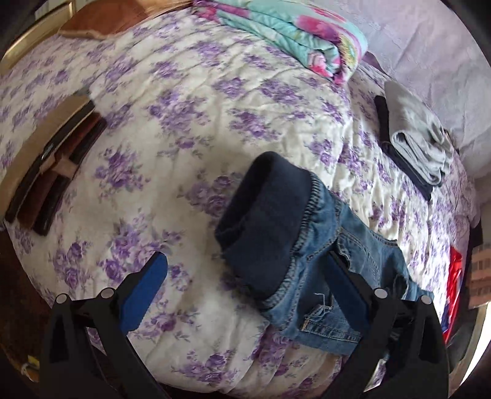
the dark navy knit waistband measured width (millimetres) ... 57
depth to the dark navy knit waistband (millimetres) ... 123
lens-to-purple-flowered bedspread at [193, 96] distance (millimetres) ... 190
